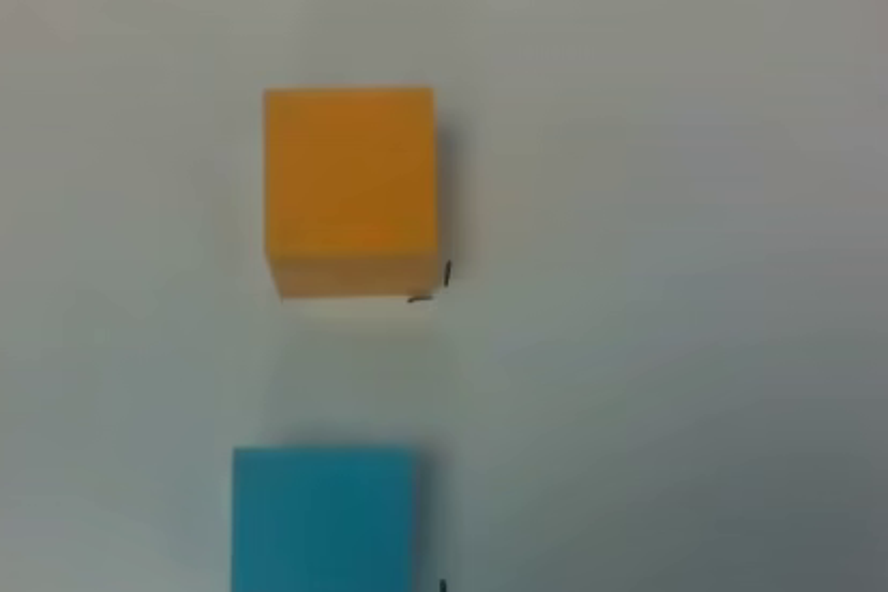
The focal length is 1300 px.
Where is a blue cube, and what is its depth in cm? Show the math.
Pixel: (320, 515)
Edges: (232, 537), (412, 537)
Size in the image = 412 - 232 = 180 px
Real size: about 4.0 cm
Depth = focal length * real size / size in the image = 1300 * 4.0 / 180 = 28.9 cm
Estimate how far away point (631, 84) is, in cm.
34.9
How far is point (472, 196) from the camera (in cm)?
34.6
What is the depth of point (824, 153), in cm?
34.5
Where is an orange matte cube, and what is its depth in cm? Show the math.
Pixel: (348, 151)
Edges: (349, 88), (353, 294)
Size in the image = sqrt((353 - 349)^2 + (294 - 88)^2) = 206 px
Real size: about 5.1 cm
Depth = focal length * real size / size in the image = 1300 * 5.1 / 206 = 32.2 cm
